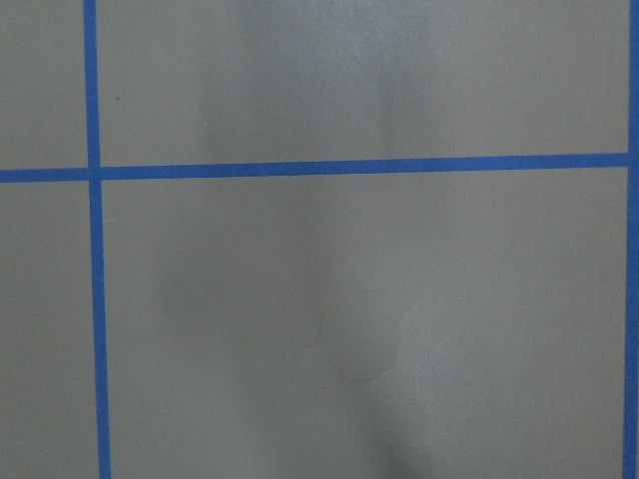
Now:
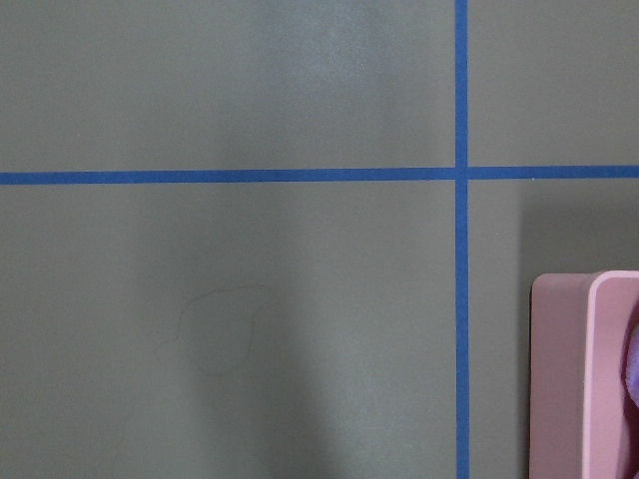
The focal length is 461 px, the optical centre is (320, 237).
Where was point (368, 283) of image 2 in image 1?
[528, 282]
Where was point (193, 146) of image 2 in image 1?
[331, 133]
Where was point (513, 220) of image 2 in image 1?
out of view
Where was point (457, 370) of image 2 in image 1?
[626, 375]
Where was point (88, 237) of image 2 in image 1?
[219, 234]
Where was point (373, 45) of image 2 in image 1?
[536, 15]
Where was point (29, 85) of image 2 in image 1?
[149, 69]
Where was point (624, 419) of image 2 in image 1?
out of view
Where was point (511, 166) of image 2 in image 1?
out of view
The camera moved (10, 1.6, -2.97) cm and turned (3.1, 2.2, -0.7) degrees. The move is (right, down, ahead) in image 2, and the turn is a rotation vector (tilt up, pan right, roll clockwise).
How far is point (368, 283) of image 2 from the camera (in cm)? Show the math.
Same point in image 1: (528, 282)
Lens distortion: small
Corrected for the turn = (528, 282) rotated by (-3.1, -2.2, 0.7) degrees = (508, 309)
Shift in x = 508 − 368 = 140 px
Pixels from centre = 508 − 320 = 188 px
Depth = (focal length × move right − pixels from centre × move ahead) / shift = (461 × 10 − 188 × (-2.97)) / 140 = (4610 − (-558.36)) / 140 = 5168.36 / 140 = 36.9 cm
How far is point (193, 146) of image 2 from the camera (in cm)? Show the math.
Same point in image 1: (331, 133)
Lens distortion: small
Corrected for the turn = (331, 133) rotated by (-3.1, -2.2, 0.7) degrees = (314, 159)
Shift in x = 314 − 193 = 121 px
Pixels from centre = 314 − 320 = -6 px
Depth = (focal length × move right − pixels from centre × move ahead) / shift = (461 × 10 − (-6) × (-2.97)) / 121 = (4610 − 17.82) / 121 = 4592.18 / 121 = 38.0 cm
